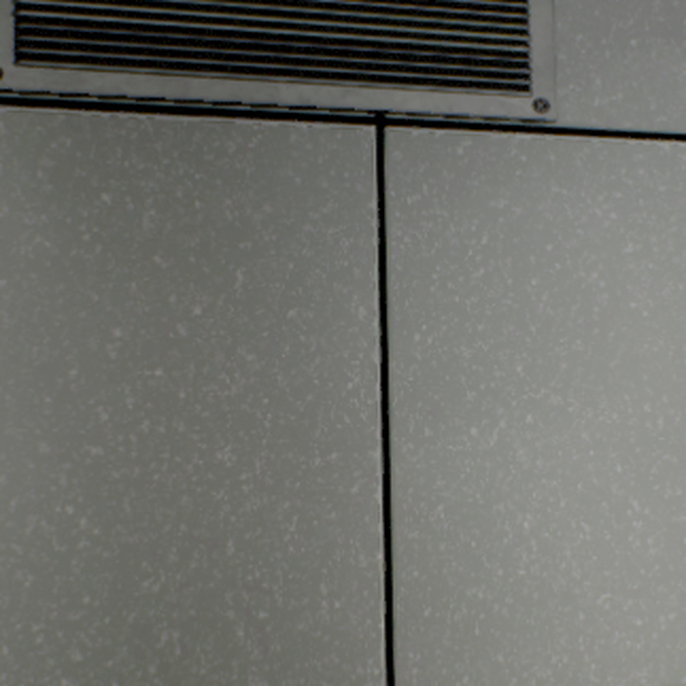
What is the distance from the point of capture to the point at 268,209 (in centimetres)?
118

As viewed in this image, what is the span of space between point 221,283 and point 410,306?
12.5 inches

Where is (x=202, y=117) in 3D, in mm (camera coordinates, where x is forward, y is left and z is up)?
(1194, 227, 369)

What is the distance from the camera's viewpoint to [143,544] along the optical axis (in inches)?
42.4

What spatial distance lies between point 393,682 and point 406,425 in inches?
16.6

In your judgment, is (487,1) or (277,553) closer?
(277,553)

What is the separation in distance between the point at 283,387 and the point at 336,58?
57 cm

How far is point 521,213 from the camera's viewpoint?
3.97ft

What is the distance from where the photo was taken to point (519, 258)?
3.92ft

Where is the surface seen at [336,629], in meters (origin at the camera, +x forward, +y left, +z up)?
(1.07, 0.01, -0.47)

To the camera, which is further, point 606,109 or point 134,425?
point 606,109

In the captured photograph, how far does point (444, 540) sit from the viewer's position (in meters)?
1.11

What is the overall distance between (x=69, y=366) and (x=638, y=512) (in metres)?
0.99

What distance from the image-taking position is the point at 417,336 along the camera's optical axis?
1.16 m

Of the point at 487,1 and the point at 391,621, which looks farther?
the point at 487,1

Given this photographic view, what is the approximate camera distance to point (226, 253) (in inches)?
45.7

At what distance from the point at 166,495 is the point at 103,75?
689 millimetres

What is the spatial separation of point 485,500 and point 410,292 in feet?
1.24

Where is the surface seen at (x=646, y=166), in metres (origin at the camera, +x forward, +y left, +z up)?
(1.24, -0.56, 0.32)

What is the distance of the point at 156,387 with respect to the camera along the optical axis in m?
1.12

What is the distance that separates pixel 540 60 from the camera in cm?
124
